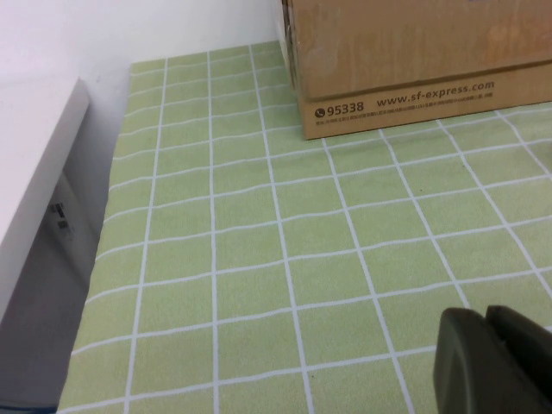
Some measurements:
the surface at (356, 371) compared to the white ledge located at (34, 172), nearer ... the surface at (356, 371)
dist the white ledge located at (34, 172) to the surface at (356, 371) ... 13.7 inches
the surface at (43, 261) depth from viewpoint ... 28.5 inches
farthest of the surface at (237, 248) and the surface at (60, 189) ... the surface at (60, 189)
